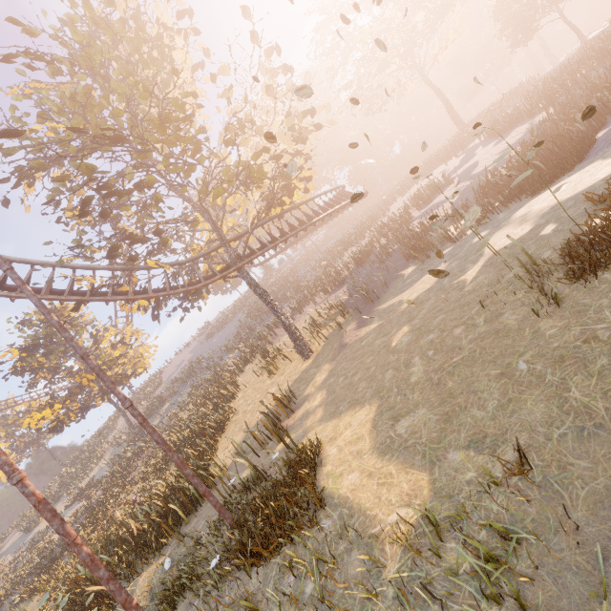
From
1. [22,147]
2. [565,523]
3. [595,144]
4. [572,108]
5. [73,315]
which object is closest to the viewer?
[565,523]

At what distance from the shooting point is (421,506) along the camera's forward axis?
13.3 feet

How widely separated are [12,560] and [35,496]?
138 ft

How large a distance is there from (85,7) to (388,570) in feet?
65.0

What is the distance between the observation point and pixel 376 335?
12055mm

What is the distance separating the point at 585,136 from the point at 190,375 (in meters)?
42.8

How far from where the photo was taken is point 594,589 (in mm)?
2439

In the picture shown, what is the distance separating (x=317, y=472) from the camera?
6422 mm

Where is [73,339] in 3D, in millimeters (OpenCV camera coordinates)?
(-5110, 745, 6715)

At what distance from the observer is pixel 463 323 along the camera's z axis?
7.13 metres

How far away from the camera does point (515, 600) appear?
2.53 m

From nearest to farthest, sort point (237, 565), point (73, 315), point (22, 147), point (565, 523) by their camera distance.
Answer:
1. point (565, 523)
2. point (237, 565)
3. point (22, 147)
4. point (73, 315)

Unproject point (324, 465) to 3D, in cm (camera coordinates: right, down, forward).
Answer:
(39, 339, 647)

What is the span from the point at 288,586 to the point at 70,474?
5407 cm

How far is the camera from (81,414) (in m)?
26.5

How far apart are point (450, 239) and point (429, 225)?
4824mm

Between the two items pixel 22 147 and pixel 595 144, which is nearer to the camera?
pixel 595 144

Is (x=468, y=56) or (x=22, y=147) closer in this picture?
(x=22, y=147)

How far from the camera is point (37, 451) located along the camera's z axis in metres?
48.0

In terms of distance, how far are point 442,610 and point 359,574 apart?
3.84 feet

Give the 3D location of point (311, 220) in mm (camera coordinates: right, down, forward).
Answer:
(440, -6053, 21641)

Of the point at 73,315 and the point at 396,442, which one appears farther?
the point at 73,315

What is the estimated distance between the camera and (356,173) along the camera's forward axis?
69.6 m
